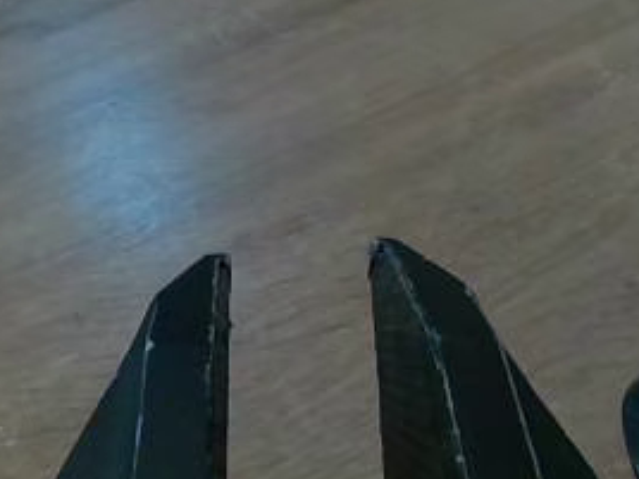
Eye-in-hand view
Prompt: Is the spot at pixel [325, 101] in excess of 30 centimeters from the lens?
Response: Yes

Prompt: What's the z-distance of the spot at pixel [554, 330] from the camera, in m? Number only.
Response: 0.260

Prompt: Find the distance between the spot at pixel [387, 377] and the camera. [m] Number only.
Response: 0.101

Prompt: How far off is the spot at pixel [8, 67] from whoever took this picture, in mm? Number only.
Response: 454

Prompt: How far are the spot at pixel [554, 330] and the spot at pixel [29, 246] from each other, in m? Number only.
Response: 0.180

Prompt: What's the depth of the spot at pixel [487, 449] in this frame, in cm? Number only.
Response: 7.8

